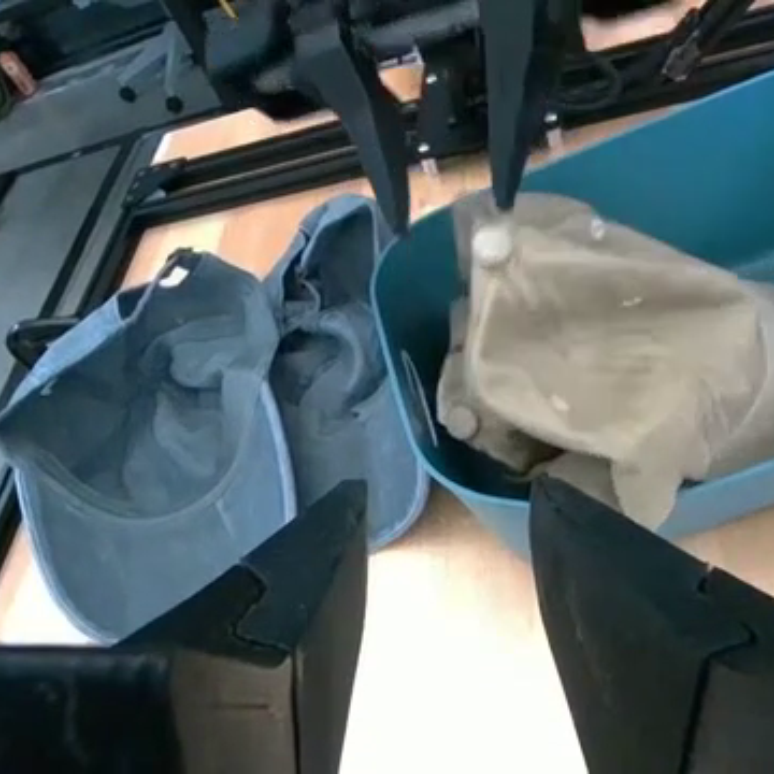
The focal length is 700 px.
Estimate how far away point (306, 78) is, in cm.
28.0
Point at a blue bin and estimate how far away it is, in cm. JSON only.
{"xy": [760, 179], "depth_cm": 39.8}
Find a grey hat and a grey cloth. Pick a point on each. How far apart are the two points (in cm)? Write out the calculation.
Grey hat: at (140, 437), depth ≈ 51.3 cm
Grey cloth: at (330, 383), depth ≈ 48.9 cm
Gap in the image plane ≈ 14.7 cm
Depth gap = 51.3 − 48.9 = 2.4 cm
Total distance = √(gap in the image plane² + depth gap²) = √(14.7² + 2.4²) = 14.9 cm
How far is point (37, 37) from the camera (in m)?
3.358
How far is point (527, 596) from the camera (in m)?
0.368
